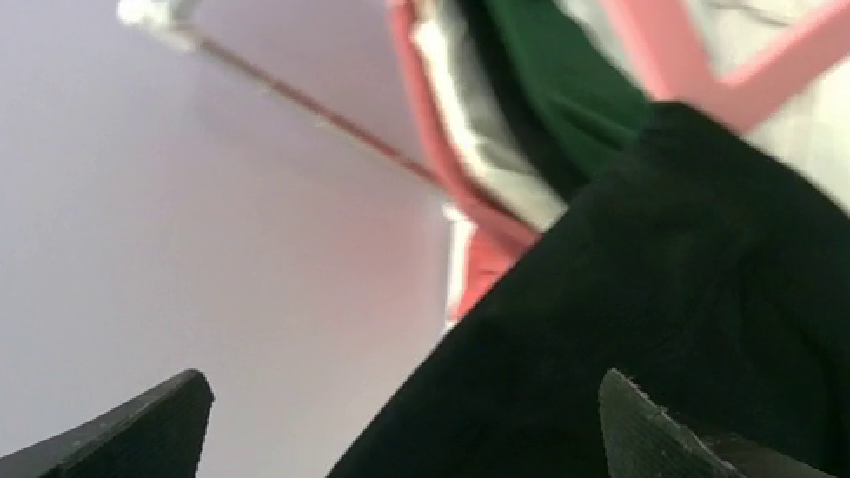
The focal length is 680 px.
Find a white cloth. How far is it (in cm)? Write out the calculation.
Location: (466, 103)
Opposite edges: (447, 133), (497, 106)
Size in the image = √((497 - 447)² + (133 - 106)²) = 57 px
True size ≈ 3.6 cm
Distance = focal length × true size / size in the image = 680 × 3.6 / 57 = 42.9 cm
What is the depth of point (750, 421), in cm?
19.8
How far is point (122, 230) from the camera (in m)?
0.600
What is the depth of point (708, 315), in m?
0.192
